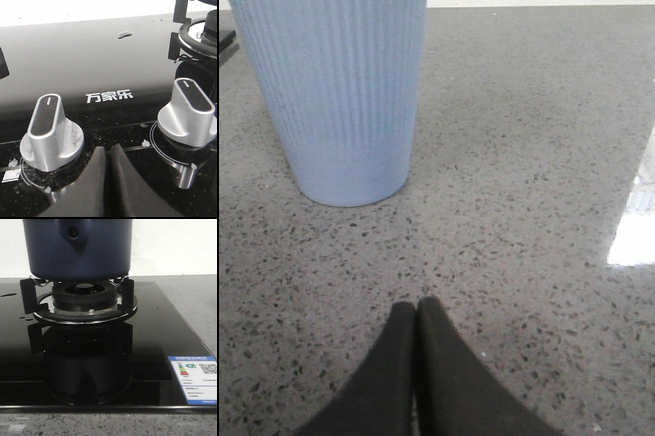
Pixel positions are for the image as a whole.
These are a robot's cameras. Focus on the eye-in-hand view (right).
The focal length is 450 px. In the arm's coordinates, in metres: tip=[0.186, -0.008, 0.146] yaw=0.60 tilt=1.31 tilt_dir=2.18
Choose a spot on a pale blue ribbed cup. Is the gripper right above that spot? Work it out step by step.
Pale blue ribbed cup: pixel (337, 97)
Going straight down, the gripper lands at: (424, 398)
Gap right in the image ~ -0.028 m
Gap up in the image ~ 0.085 m
Image right, in the arm's axes = (cos(yaw), sin(yaw)) = (cos(0.60), sin(0.60)) = (0.825, 0.565)
Image up, in the arm's axes = (-sin(yaw), cos(yaw)) = (-0.565, 0.825)
Move = gap right * image right + gap up * image up = -0.028 * (0.825, 0.565) + 0.085 * (-0.565, 0.825) = (-0.071, 0.054) m
Target = tip + move = (0.186, -0.008) + (-0.071, 0.054) = (0.115, 0.046) m
Distance to move = sqrt((-0.071)**2 + 0.054**2) = 0.089 m
Lined up (within 0.02 m)? 0.089 >= 0.02, so no
